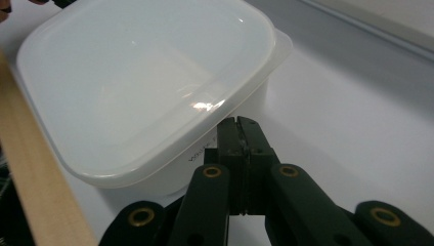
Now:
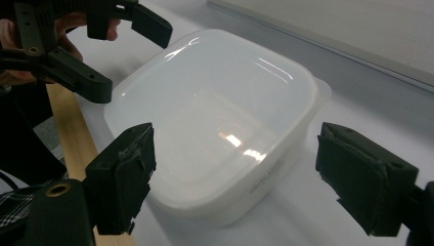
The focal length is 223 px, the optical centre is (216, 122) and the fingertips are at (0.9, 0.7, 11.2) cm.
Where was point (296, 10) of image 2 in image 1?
out of view
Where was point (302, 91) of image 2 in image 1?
[259, 41]
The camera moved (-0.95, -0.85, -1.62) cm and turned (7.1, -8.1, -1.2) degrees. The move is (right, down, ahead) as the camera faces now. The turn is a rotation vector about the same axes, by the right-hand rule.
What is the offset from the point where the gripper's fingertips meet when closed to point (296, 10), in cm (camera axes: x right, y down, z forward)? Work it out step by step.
Match in image 1: out of view, so can't triangulate
Depth by eye: about 24.4 cm
Right of the camera = (x - centre x) * depth / focal length = (296 - 216) * 24.4 / 223 = 8.8 cm
Down from the camera = (y - centre y) * depth / focal length = (10 - 122) * 24.4 / 223 = -12.3 cm
Offset = (right, down, depth) - fingertips = (8.8, -12.3, 24.4) - (0.9, 0.7, 11.2) = (7.9, -13.0, 13.2) cm
Between the fingers? no
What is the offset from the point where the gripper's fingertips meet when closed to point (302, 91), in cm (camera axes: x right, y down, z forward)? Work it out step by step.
Match in image 1: (259, 41)
Lens distortion: small
Corrected for the turn = (259, 41) rotated by (-7.1, 8.1, 1.2) degrees = (292, 70)
Disparity in y = 70 - 91 = -21 px
Pixels from centre = 70 - 122 = -52 px
Depth = (focal length * move down - pixels from centre * move ahead) / disparity = (223 * (-0.85) - (-52) * (-1.62)) / (-21) = (-189.55 - 84.24) / (-21) = -273.79 / (-21) = 13.0 cm
Right of the camera = (x - centre x) * depth / focal length = (302 - 216) * 13.0 / 223 = 5.0 cm
Down from the camera = (y - centre y) * depth / focal length = (91 - 122) * 13.0 / 223 = -1.8 cm
Offset = (right, down, depth) - fingertips = (5.0, -1.8, 13.0) - (0.9, 0.7, 11.2) = (4.1, -2.5, 1.8) cm
Between the fingers? no
